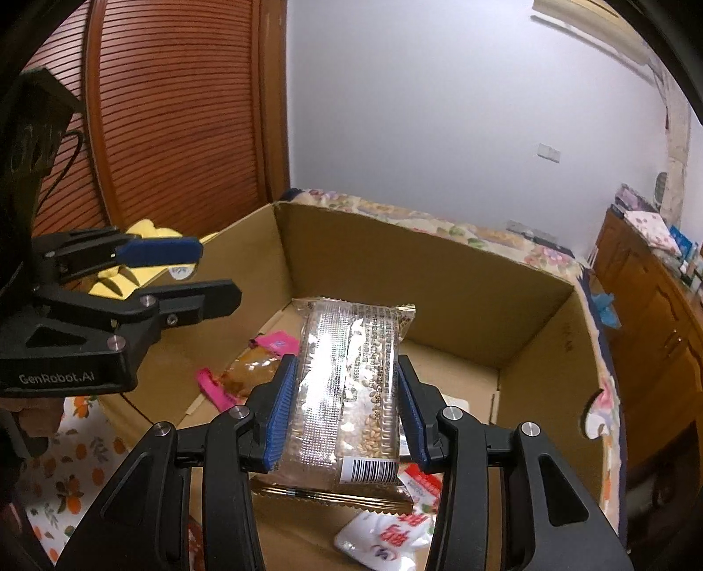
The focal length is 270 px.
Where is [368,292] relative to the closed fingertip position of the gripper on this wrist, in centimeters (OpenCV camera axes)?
(2.2, -3.6, 15.2)

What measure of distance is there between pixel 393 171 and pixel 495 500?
7.076ft

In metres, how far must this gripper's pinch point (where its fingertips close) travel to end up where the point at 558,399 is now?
0.15

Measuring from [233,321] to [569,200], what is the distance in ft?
7.59

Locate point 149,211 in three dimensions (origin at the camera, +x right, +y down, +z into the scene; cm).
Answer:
(-62.8, -25.7, 66.8)

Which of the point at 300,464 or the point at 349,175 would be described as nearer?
the point at 300,464

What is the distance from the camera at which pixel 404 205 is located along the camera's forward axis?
6.935 feet

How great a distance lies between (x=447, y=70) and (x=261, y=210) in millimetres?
1940

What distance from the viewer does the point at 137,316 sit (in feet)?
0.24

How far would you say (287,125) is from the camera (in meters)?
1.97

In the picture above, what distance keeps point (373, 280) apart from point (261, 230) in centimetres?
12.6

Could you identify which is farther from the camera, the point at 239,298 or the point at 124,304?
the point at 239,298

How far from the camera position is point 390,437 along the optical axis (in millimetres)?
91

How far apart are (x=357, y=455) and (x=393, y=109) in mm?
2117

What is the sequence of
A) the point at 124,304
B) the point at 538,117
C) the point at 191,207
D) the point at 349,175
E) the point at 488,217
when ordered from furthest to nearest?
the point at 349,175 → the point at 488,217 → the point at 538,117 → the point at 191,207 → the point at 124,304

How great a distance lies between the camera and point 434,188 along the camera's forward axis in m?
1.92

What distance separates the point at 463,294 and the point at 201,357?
9.90 inches

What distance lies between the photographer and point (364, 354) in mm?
113

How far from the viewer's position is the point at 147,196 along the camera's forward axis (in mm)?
643

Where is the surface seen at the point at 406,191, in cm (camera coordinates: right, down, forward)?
(47.9, -80.4, 202.9)

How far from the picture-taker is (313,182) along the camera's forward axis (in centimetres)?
228.9

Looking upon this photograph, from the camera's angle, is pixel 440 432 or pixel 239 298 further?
pixel 239 298

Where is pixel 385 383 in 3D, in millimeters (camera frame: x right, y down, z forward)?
(16, 38, 105)

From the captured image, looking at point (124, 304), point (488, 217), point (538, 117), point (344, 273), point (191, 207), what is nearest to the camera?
point (124, 304)

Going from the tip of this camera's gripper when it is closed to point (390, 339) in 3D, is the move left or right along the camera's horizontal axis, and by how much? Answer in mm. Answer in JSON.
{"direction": "right", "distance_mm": 19}

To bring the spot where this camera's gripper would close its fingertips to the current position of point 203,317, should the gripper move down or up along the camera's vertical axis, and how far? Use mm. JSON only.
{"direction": "up", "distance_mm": 23}

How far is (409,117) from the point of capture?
163.9 centimetres
